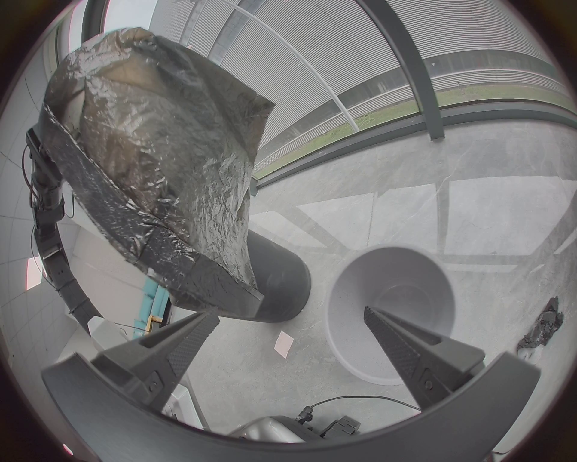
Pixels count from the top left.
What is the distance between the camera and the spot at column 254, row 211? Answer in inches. About 53.5 inches.
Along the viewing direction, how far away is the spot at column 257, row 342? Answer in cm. It's roughly 66.6 centimeters from the lens.
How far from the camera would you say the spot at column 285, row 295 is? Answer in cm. I'd estimate 49.2 centimeters.
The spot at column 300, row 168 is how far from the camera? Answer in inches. I'd say 41.5 inches.
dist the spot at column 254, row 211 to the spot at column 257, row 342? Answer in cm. Estimated: 101.0 centimeters.
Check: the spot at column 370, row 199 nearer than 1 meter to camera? yes
